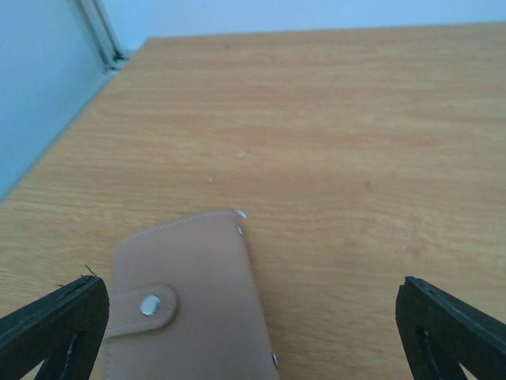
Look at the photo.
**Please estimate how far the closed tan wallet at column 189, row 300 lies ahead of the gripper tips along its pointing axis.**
The fingertips would draw even with the closed tan wallet at column 189, row 300 after a forward move of 43 mm.

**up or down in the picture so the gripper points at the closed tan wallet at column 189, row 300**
In image space, the end effector points at the closed tan wallet at column 189, row 300 after moving down.

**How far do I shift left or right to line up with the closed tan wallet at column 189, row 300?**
The side offset from the fingertips to the closed tan wallet at column 189, row 300 works out to 32 mm to the left.

